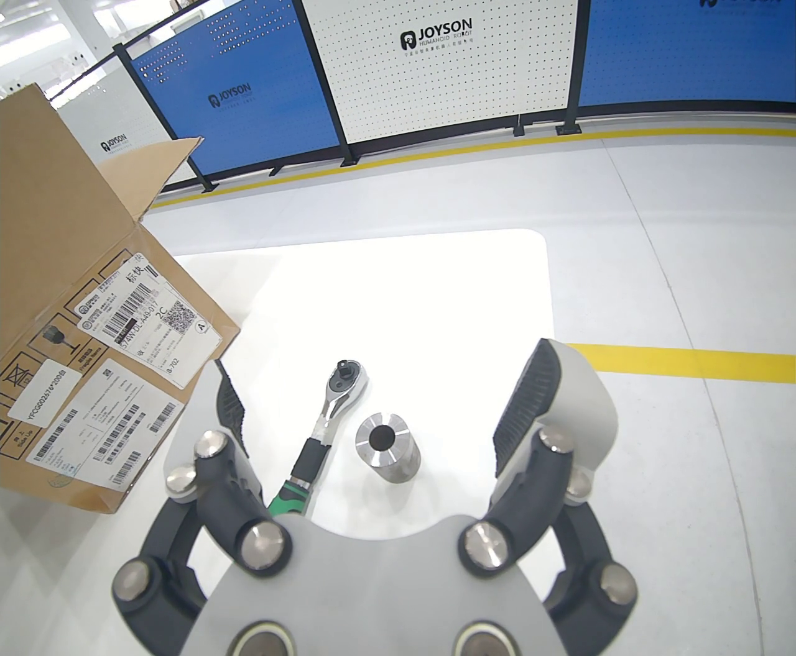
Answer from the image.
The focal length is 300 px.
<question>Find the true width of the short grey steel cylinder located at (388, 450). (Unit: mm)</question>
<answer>36 mm</answer>
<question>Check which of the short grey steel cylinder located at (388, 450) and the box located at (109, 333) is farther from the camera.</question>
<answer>the box</answer>
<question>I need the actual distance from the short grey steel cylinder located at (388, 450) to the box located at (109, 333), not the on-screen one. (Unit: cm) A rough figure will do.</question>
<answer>27 cm</answer>
